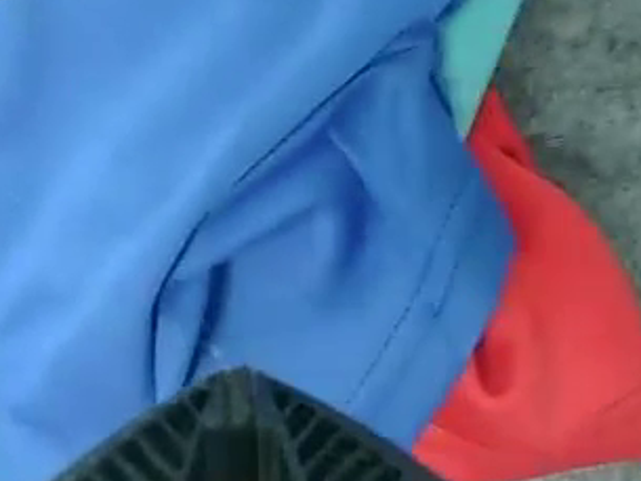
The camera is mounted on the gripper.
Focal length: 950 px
distance from camera to the point at (x=398, y=164) (inches)	8.0
distance from camera to the point at (x=204, y=82) (inches)	8.0
distance from camera to the point at (x=457, y=412) (inches)	8.8
distance from camera to the point at (x=282, y=253) (inches)	8.2
